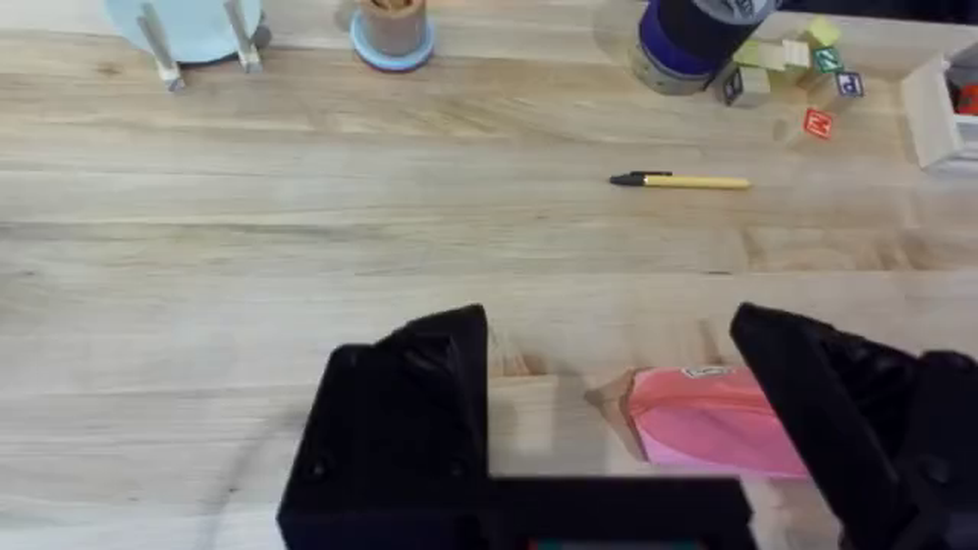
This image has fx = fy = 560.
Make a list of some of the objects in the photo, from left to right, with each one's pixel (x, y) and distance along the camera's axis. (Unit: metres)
1. blue round coaster: [385, 63]; 0.524 m
2. yellow pen: [665, 179]; 0.542 m
3. pink pencil case: [711, 419]; 0.400 m
4. wooden alphabet block: [744, 87]; 0.562 m
5. wooden alphabet block: [754, 52]; 0.577 m
6. wooden alphabet block: [796, 54]; 0.584 m
7. wooden alphabet block: [816, 122]; 0.561 m
8. wooden alphabet block: [821, 32]; 0.597 m
9. wooden alphabet block: [827, 61]; 0.588 m
10. wooden alphabet block: [835, 95]; 0.583 m
11. white wooden box: [945, 139]; 0.578 m

